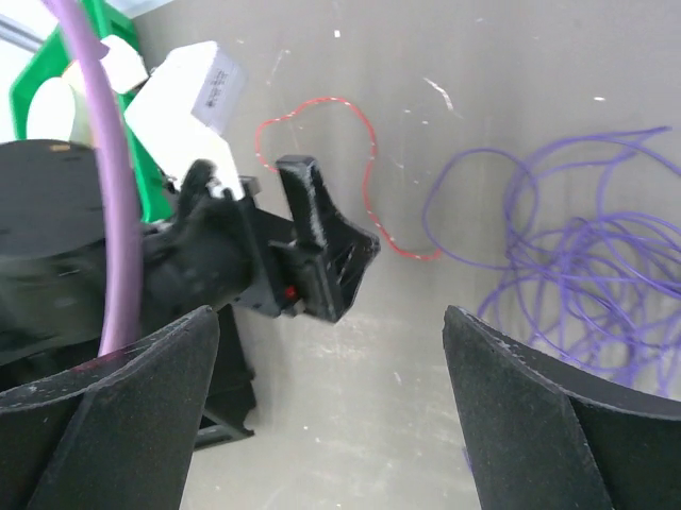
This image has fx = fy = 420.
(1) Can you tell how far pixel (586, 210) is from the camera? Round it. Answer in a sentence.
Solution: The z-distance from the camera to pixel (586, 210) is 12 in.
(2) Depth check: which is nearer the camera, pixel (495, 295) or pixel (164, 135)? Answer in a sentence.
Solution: Of pixel (164, 135) and pixel (495, 295), the one nearer the lens is pixel (164, 135).
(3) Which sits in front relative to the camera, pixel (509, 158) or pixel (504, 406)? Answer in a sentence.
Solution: Comparing how far pixel (509, 158) and pixel (504, 406) are from the camera, the nearer is pixel (504, 406).
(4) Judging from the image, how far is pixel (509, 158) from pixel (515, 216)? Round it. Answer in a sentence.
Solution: The 3D distance between pixel (509, 158) and pixel (515, 216) comes to 2 in.
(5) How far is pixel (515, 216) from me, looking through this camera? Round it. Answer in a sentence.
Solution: The picture puts pixel (515, 216) at a depth of 13 in.
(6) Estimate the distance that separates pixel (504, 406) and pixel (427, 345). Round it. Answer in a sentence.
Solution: distance from pixel (504, 406) to pixel (427, 345) is roughly 10 in
